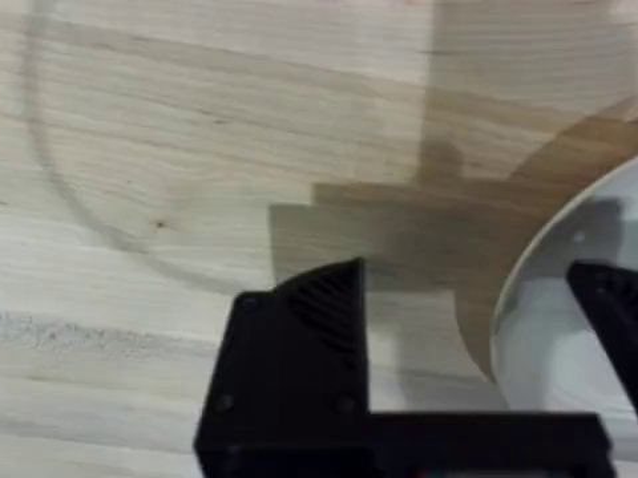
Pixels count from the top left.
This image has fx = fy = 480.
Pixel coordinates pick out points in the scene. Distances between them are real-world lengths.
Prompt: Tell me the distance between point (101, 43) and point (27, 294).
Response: 12.8 cm

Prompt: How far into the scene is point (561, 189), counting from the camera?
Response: 19.0 cm

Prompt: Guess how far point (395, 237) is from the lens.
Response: 20.7 cm

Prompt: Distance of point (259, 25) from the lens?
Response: 17.5 cm

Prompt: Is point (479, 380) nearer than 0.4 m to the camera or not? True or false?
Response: true

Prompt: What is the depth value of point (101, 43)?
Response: 18.4 cm

